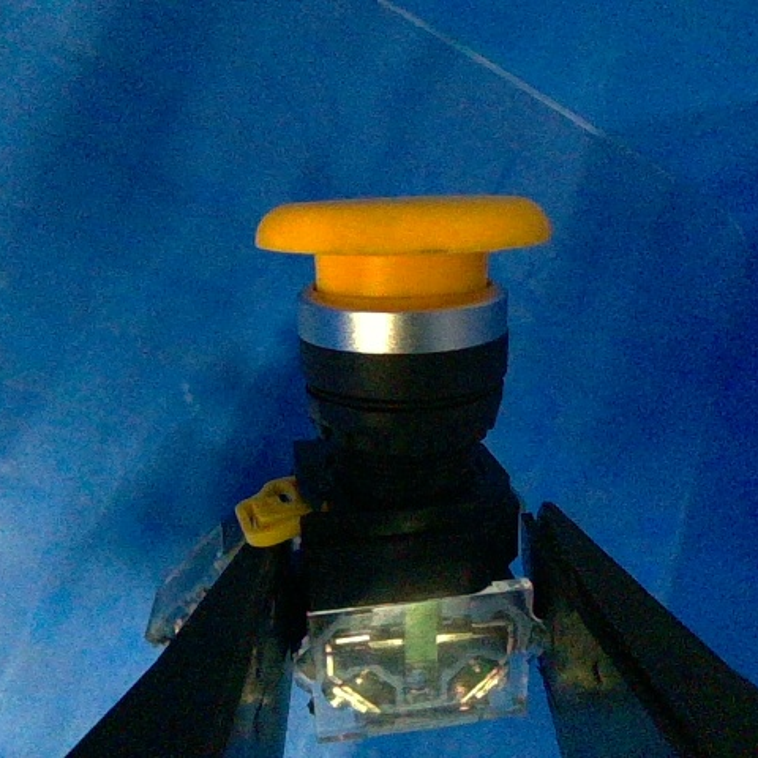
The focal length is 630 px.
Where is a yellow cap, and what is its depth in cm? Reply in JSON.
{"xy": [420, 248], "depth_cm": 7.2}
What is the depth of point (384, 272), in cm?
7.7
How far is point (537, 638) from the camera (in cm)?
9.0
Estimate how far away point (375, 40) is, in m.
0.21
